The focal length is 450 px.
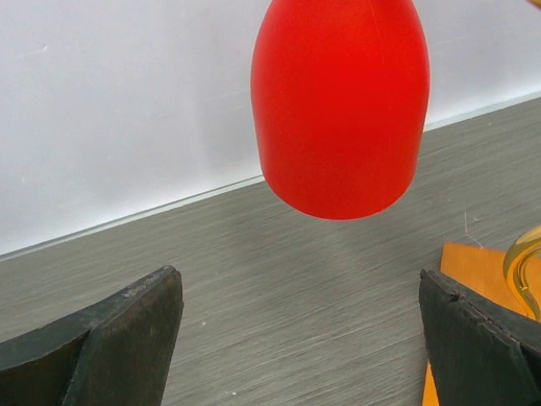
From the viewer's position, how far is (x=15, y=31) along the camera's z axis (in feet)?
1.25

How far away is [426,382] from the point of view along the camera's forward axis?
0.33 m

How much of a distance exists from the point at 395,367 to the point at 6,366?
332 millimetres

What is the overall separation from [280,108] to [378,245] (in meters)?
0.29

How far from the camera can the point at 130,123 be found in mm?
461

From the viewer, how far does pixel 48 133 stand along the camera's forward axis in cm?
44.3

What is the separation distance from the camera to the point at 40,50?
396mm

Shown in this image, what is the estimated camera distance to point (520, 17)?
0.51 meters

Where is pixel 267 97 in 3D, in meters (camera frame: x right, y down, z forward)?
(-0.001, -0.042, 0.185)

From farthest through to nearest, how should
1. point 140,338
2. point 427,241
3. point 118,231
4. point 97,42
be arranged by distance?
point 118,231, point 427,241, point 97,42, point 140,338

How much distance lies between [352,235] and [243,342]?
0.15 metres

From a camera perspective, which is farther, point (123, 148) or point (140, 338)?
point (123, 148)

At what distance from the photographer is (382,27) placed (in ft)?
0.55

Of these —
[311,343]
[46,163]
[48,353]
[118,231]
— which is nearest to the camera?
[48,353]

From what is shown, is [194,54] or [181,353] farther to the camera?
[194,54]

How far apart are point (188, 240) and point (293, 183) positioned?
29.3 cm

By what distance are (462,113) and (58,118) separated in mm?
462

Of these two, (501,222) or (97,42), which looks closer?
(97,42)

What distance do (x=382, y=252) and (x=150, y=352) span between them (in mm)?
341

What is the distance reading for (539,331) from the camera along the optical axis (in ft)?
0.28

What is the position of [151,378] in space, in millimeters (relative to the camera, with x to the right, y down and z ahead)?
(-32, 47, 121)

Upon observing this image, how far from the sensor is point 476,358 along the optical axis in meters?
0.09

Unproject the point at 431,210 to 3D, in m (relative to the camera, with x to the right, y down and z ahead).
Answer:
(0.168, 0.008, 0.459)
